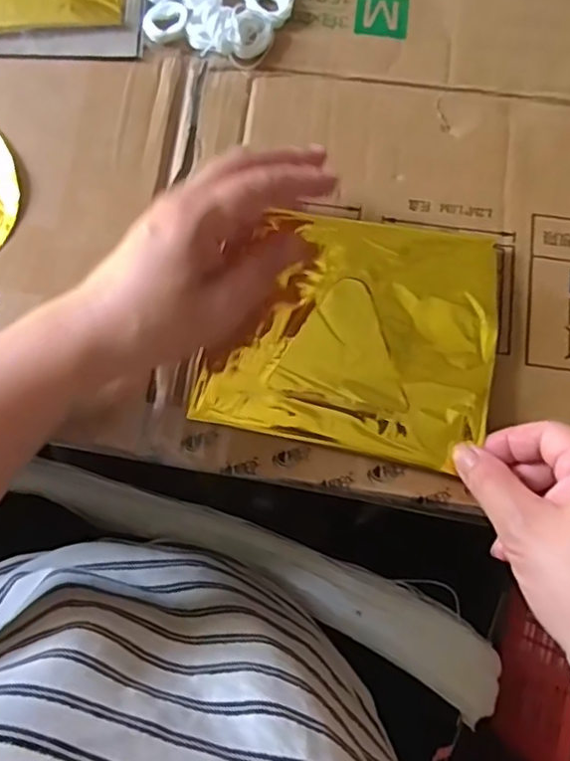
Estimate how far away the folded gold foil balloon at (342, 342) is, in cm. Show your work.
Edge pixels: (199, 369), (486, 428)
True size ≈ 16.2 cm
Apparent size = √((486 − 199)² + (428 − 369)²) = 293 px
Focal length ≈ 620 px
Distance from the camera = focal length × true size ÷ apparent size = 620 × 16.2 ÷ 293 = 34.3 cm
